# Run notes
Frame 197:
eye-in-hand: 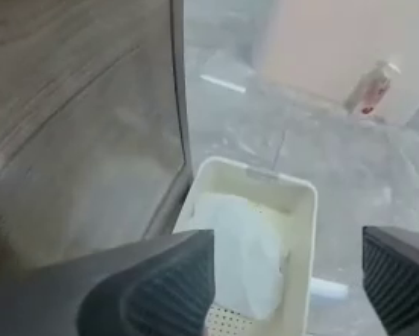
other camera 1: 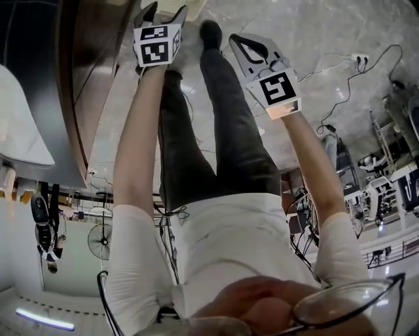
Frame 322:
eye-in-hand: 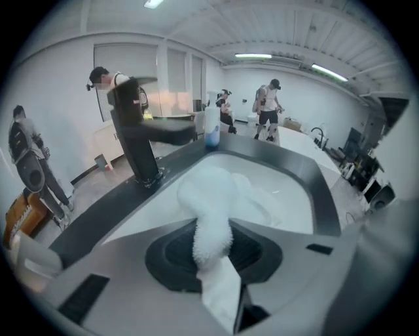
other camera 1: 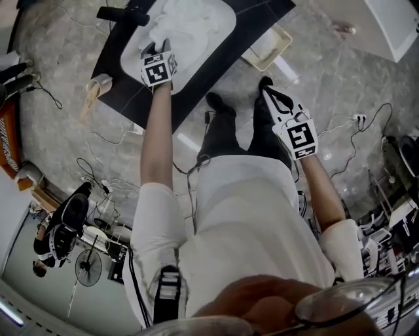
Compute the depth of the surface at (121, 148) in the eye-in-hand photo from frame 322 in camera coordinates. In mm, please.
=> The surface at (121, 148) in the eye-in-hand photo from frame 322 sits about 1502 mm away.
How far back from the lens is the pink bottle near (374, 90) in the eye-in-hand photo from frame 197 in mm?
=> The pink bottle near (374, 90) in the eye-in-hand photo from frame 197 sits about 662 mm away.
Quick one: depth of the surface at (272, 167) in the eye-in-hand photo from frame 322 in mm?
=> About 262 mm.
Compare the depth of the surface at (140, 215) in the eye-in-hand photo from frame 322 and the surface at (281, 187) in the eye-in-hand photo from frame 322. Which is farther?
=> My answer is the surface at (281, 187) in the eye-in-hand photo from frame 322.
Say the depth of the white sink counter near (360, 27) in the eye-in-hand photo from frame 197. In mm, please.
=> I'd say 535 mm.
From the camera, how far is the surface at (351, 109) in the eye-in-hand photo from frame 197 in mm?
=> That's 790 mm.
